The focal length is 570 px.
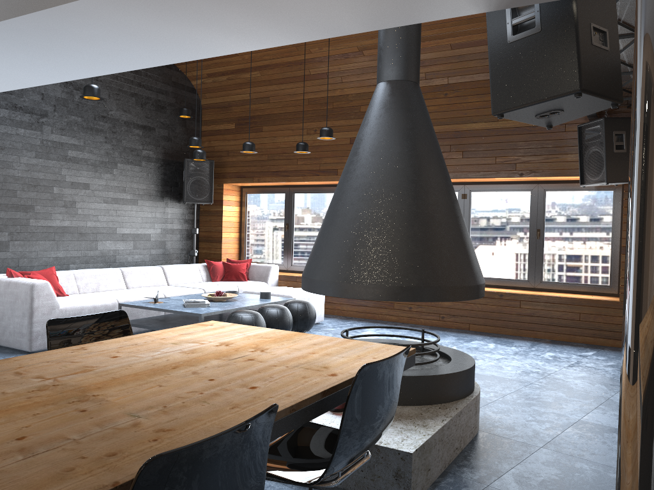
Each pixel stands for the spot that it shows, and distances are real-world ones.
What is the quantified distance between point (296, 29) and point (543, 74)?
1210 mm

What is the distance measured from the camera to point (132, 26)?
287 centimetres

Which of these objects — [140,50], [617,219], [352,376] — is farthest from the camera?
[617,219]

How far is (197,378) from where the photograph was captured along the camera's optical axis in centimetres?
193

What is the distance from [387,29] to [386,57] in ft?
0.59

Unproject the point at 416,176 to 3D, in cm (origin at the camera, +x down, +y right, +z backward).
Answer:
(-40, 54, -339)

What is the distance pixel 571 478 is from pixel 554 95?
192 centimetres

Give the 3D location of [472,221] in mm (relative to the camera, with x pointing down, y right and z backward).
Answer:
(-311, 1984, -7735)

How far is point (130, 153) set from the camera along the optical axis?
27.1 feet

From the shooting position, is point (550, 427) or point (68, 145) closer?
point (550, 427)

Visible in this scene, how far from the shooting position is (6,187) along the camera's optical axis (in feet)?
21.9

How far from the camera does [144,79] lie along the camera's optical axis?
8412 mm

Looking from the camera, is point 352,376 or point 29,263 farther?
point 29,263

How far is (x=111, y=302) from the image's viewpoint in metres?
6.03

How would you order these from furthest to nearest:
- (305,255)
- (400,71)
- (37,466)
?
(305,255)
(400,71)
(37,466)

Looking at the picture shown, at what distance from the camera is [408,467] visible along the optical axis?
2552 millimetres

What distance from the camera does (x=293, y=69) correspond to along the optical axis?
8305 millimetres

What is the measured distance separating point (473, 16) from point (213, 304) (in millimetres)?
4429

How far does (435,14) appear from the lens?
8.55 feet

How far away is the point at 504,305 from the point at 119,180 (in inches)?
218

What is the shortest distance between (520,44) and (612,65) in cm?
42

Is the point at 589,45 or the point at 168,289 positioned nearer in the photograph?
the point at 589,45

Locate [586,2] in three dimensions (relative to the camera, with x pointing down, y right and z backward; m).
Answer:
(-1.05, 1.13, -2.46)
